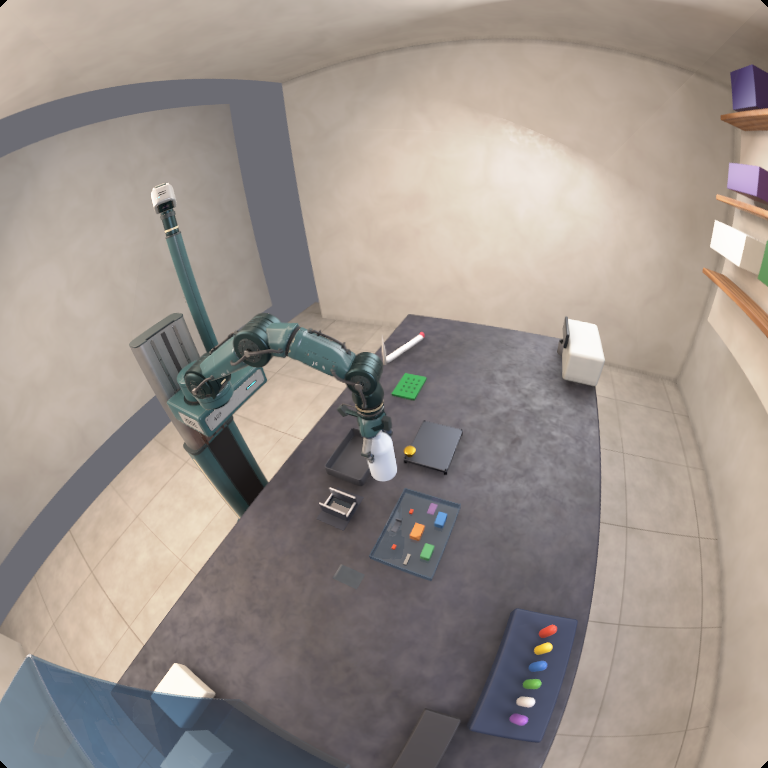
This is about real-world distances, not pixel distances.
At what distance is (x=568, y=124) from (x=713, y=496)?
283.1 cm

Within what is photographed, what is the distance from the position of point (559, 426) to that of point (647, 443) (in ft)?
5.197

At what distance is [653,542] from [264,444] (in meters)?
2.684

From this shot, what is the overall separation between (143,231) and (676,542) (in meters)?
4.927

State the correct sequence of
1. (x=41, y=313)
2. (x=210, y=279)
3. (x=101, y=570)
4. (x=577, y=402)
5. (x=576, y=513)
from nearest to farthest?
1. (x=576, y=513)
2. (x=577, y=402)
3. (x=101, y=570)
4. (x=41, y=313)
5. (x=210, y=279)

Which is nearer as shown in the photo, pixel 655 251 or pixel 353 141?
pixel 655 251

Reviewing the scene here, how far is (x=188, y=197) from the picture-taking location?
2664mm

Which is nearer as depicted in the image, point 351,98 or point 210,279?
point 351,98

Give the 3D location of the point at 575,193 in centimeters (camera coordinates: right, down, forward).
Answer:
(146.0, -145.2, 187.3)

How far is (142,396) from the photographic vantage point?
108.72 inches

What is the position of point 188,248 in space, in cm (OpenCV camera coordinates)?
(-213.9, -148.3, 289.0)

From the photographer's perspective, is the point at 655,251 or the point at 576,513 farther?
the point at 655,251

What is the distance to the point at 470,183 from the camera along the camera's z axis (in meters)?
2.206

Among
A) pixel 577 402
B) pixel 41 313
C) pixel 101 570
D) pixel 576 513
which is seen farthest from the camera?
pixel 41 313

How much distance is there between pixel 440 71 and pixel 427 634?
320.2 cm

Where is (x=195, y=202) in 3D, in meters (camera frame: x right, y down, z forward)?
(-2.079, -2.002, 2.767)

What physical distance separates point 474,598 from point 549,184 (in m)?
2.632

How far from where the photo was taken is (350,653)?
0.548m

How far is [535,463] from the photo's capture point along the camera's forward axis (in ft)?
2.997

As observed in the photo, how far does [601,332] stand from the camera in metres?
2.429

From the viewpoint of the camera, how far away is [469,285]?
9.125 ft

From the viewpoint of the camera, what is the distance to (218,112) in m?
2.498

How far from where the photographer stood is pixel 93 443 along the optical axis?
2.254 metres
